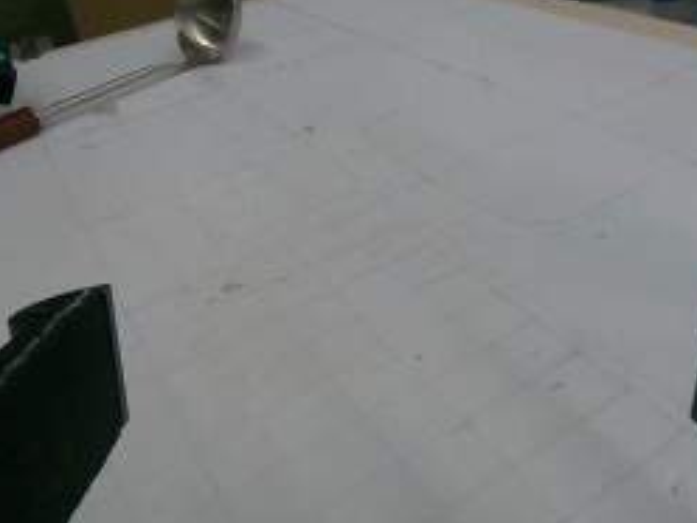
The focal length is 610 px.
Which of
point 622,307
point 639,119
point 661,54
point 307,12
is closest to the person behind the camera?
point 622,307

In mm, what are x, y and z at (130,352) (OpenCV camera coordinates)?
(-78, 33, 216)

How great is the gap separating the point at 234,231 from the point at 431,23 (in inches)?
11.95

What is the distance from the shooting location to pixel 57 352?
0.072 metres

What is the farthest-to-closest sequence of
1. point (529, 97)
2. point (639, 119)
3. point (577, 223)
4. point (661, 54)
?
point (661, 54) > point (529, 97) > point (639, 119) > point (577, 223)

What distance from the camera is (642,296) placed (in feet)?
0.698

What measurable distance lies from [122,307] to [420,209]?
0.132m

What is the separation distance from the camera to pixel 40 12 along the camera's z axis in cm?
199.1

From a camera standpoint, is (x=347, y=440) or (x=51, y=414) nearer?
(x=51, y=414)

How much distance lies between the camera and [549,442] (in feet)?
0.554

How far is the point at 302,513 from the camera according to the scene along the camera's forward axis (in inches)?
6.26

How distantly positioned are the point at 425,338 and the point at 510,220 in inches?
3.13

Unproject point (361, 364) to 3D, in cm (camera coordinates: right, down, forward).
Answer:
(0.4, 3.4, 20.1)

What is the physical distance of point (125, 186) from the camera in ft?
1.055

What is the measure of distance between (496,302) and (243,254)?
0.351 ft

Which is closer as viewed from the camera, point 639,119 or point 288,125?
point 639,119

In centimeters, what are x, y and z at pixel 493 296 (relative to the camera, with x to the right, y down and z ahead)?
(5.2, 1.3, 22.1)

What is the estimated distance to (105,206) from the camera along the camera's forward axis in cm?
30.5

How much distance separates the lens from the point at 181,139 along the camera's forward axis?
0.363 meters

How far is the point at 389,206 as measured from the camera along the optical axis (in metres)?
0.278

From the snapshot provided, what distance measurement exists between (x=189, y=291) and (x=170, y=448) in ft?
0.252

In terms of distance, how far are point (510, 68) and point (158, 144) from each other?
0.739 ft

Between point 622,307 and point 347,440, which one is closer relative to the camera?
point 347,440
